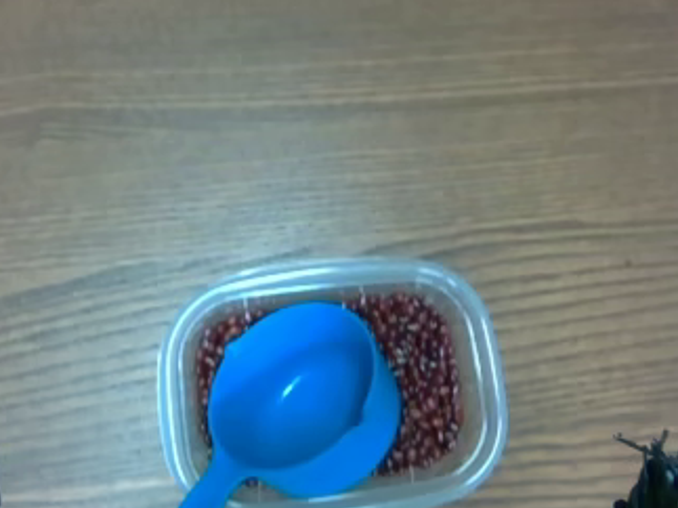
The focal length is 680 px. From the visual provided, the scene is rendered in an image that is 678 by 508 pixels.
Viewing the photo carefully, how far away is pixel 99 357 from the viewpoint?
1.239ft

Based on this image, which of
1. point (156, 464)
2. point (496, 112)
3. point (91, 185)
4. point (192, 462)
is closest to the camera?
point (192, 462)

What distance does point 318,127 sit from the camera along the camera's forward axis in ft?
1.373

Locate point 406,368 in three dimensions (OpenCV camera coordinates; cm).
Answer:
(3.4, 5.9, 35.4)

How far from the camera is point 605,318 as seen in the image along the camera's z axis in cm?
41.4

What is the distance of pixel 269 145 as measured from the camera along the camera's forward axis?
41.3 cm

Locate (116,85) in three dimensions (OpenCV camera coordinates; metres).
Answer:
(-0.137, -0.104, 0.410)

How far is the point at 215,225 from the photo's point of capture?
400 millimetres

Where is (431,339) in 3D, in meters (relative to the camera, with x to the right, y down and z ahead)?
(0.047, 0.044, 0.357)

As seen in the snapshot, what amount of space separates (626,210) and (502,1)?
6.20 inches

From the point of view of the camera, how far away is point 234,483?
29.1 cm

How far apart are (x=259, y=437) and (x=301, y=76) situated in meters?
0.235

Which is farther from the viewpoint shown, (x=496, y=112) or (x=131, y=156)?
(x=496, y=112)

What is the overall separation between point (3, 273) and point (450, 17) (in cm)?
31.8

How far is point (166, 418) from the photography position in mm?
307

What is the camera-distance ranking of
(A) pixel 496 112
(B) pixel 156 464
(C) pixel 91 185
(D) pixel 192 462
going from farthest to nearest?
(A) pixel 496 112
(C) pixel 91 185
(B) pixel 156 464
(D) pixel 192 462

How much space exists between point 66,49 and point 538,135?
0.982 feet

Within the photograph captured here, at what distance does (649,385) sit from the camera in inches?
16.11

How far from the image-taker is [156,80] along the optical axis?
16.27 inches

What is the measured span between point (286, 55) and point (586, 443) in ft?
0.962

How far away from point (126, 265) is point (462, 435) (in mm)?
208

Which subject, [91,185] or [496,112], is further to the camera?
[496,112]

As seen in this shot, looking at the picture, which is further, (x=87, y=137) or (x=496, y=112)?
(x=496, y=112)
